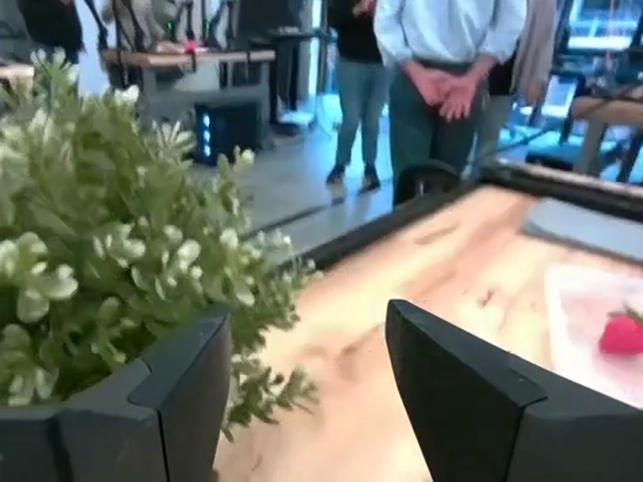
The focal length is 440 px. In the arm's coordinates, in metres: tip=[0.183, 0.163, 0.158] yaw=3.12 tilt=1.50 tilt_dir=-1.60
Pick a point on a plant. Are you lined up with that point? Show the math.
Plant: pixel (58, 248)
Where the gripper would land if it went straight down: below the image
Gap right in the image ≈ -0.068 m
Gap up in the image ≈ 0.017 m
Image right, in the arm's axes = (cos(yaw), sin(yaw)) = (cos(3.12), sin(3.12)) = (-1.000, 0.022)
Image up, in the arm's axes = (-sin(yaw), cos(yaw)) = (-0.022, -1.000)
Move = gap right · image right + gap up · image up = -0.068 · (-1.000, 0.022) + 0.017 · (-0.022, -1.000) = (0.068, -0.018) m
Goal = tip + move = (0.183, 0.163) + (0.068, -0.018) = (0.251, 0.145) m
Length of the move = √(0.068² + (-0.018)²) = 0.070 m
Lined up (within 0.02 m)? 0.070 ≥ 0.02, so no
